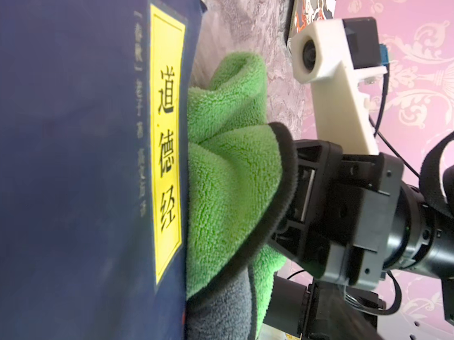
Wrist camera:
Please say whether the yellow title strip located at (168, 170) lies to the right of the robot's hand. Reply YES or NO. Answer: NO
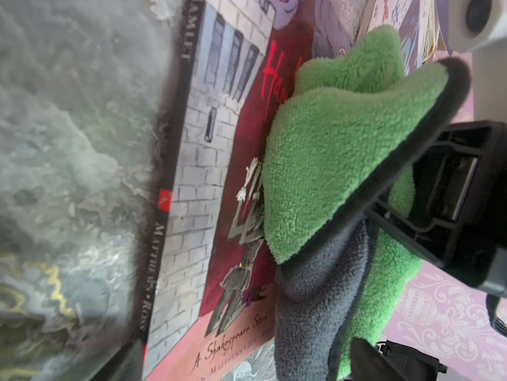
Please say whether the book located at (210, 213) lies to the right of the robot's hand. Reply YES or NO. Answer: NO
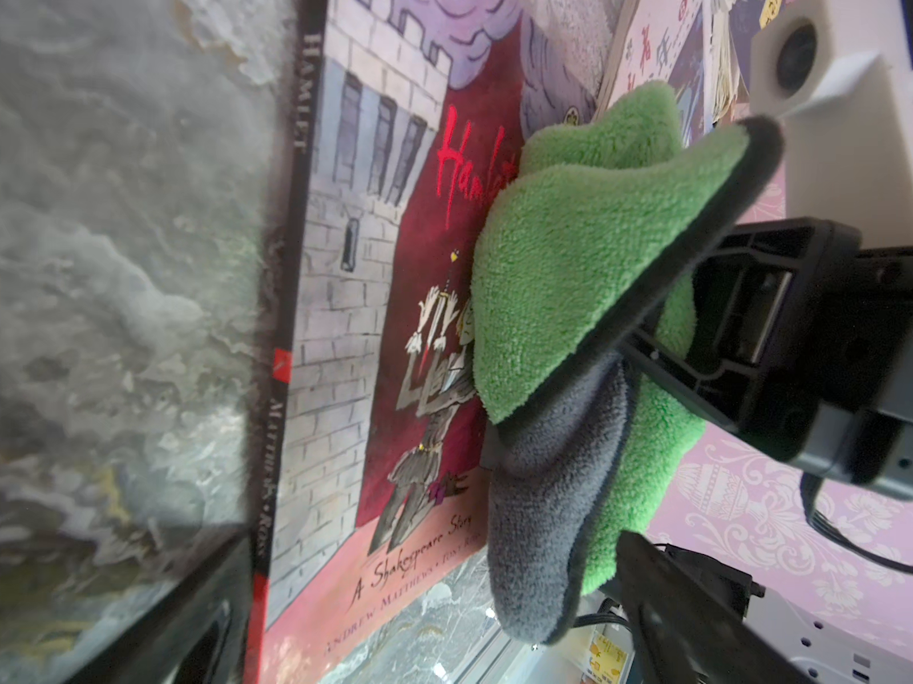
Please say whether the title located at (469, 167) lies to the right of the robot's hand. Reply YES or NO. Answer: YES
